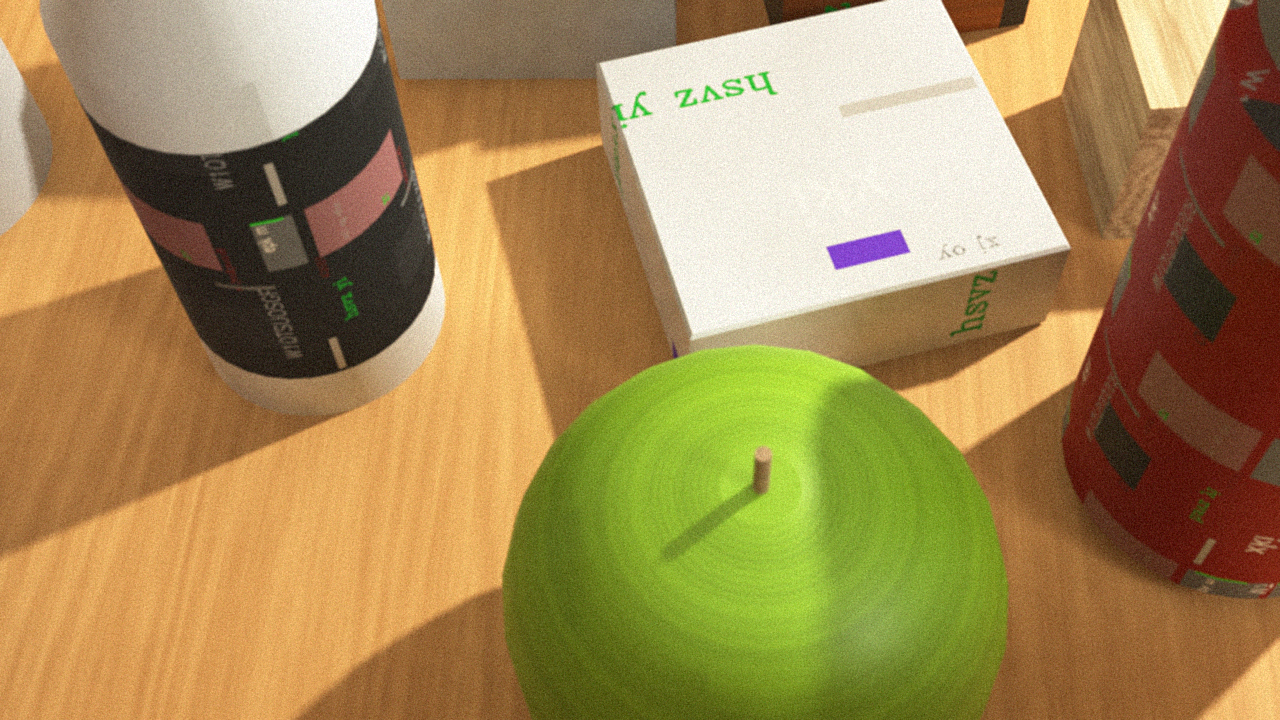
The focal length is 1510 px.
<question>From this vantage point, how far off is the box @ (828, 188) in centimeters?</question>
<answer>31.6</answer>
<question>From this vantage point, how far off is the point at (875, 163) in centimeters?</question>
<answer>31.9</answer>
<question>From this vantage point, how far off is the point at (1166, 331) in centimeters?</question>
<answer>24.6</answer>
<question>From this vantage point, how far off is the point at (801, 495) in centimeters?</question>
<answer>22.2</answer>
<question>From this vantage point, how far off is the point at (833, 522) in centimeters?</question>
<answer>22.1</answer>
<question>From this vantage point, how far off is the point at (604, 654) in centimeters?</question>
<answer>22.2</answer>
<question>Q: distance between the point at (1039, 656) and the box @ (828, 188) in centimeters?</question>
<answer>10.3</answer>
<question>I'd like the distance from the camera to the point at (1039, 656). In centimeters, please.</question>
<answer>28.9</answer>
